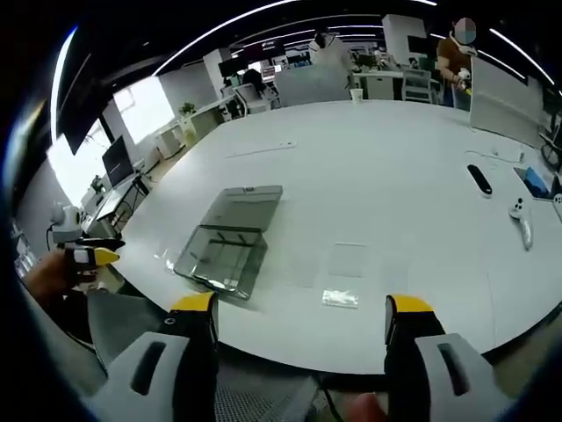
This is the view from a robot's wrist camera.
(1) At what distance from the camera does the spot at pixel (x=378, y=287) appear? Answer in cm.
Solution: I'd estimate 23.5 cm.
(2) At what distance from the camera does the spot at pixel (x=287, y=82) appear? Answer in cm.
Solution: I'd estimate 100.5 cm.
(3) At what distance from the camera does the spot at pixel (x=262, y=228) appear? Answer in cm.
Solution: I'd estimate 32.1 cm.
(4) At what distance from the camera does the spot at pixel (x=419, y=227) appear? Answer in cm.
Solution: I'd estimate 28.1 cm.
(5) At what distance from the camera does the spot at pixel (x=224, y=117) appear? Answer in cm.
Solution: I'd estimate 390.3 cm.
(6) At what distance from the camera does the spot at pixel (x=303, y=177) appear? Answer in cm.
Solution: I'd estimate 46.1 cm.
